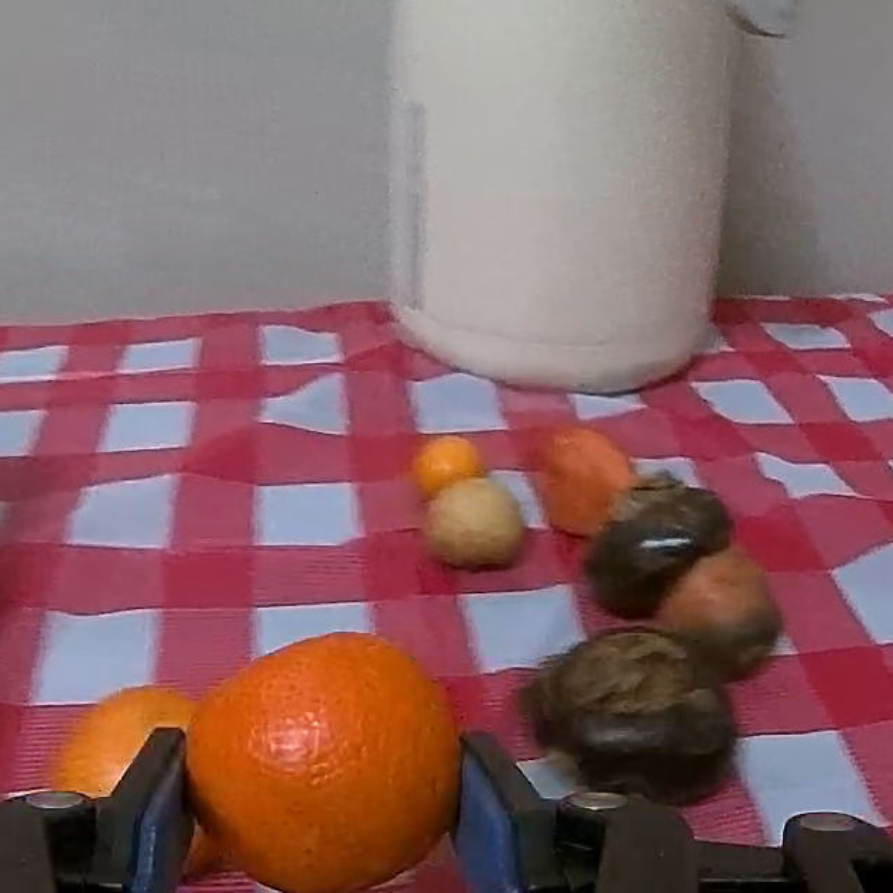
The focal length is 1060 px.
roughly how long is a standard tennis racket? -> about 69 cm (27 in)
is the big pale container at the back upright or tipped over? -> standing upright
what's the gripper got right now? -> It has an orange citrus fruit between its two jaws.
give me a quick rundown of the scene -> A gripper is at the bottom of the frame over a table with a red and white checked cloth. Several round items in orange, tan and dark brown are scattered on the cloth, some touching each other. A tall cream container stands behind them against a plain grey wall.
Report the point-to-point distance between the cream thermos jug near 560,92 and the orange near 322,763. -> 11 inches
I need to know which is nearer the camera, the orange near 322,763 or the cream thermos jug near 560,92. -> the orange
